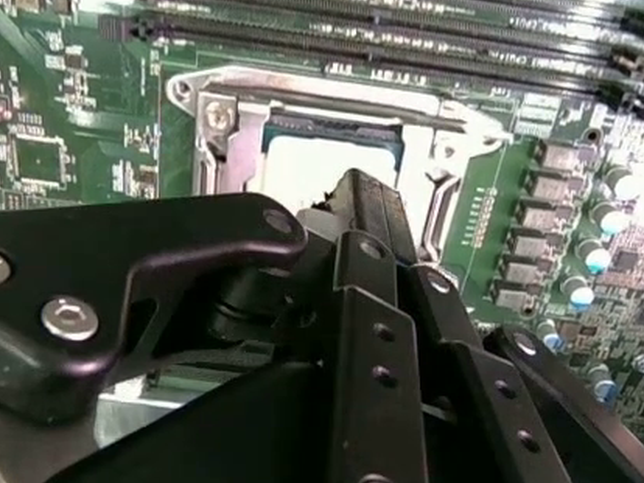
- closest between the spot at pixel (380, 357) and the spot at pixel (285, 126): the spot at pixel (380, 357)
- depth excess of the spot at pixel (571, 53) over the spot at pixel (129, 354): 8.1 centimetres
- the spot at pixel (47, 471) distance from the spot at pixel (324, 424): 3.2 centimetres
- foreground pick, the spot at pixel (324, 424) vs the spot at pixel (213, 90): the spot at pixel (324, 424)
- the spot at pixel (47, 471) camera range: 6.8 centimetres
- dist the spot at pixel (129, 354) to the spot at pixel (380, 357): 3.9 centimetres
